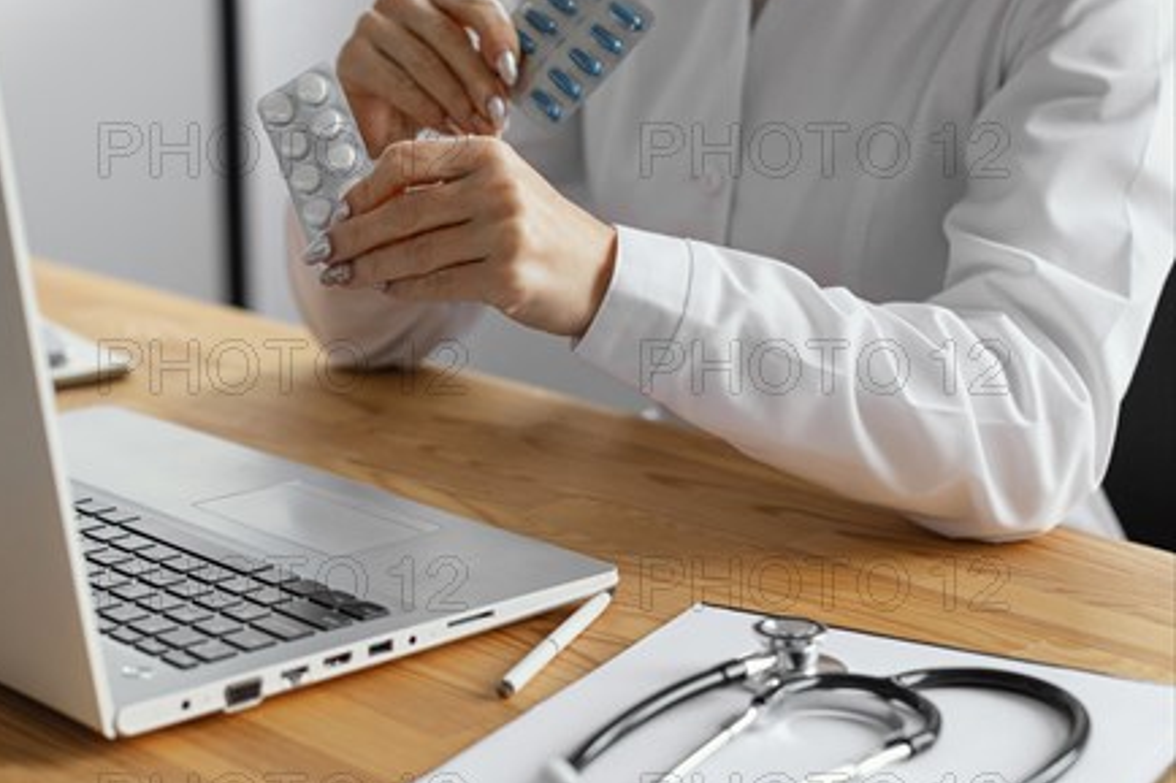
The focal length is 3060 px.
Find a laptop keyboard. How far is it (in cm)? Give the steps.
Position in the image: (199, 591)
Endpoints: (88, 562), (388, 613)
Span in the image = √((388 - 88)² + (613 - 562)²) = 304 px
Physical span ≈ 15.1 cm
Depth = focal length × physical span / span in the image = 3060 × 15.1 / 304 = 152.0 cm
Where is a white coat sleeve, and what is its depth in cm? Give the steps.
Position in the image: (995, 296)
Endpoints: (762, 459), (1169, 96)
Span in the image = √((1169 - 762)² + (459 - 96)²) = 545 px
Physical span ≈ 30.0 cm
Depth = focal length × physical span / span in the image = 3060 × 30.0 / 545 = 168.4 cm
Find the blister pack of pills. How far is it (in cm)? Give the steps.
Position in the image: (315, 144)
Endpoints: (302, 71), (326, 228)
Span in the image = √((326 - 302)² + (228 - 71)²) = 159 px
Physical span ≈ 8.9 cm
Depth = focal length × physical span / span in the image = 3060 × 8.9 / 159 = 171.3 cm
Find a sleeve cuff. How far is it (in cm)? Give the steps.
Position in the image: (640, 299)
Endpoints: (602, 369), (673, 237)
Span in the image = √((673 - 602)² + (369 - 237)²) = 150 px
Physical span ≈ 8.1 cm
Depth = focal length × physical span / span in the image = 3060 × 8.1 / 150 = 165.2 cm
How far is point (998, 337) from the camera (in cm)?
169.1
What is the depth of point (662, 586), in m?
1.587
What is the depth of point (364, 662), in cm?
147.2
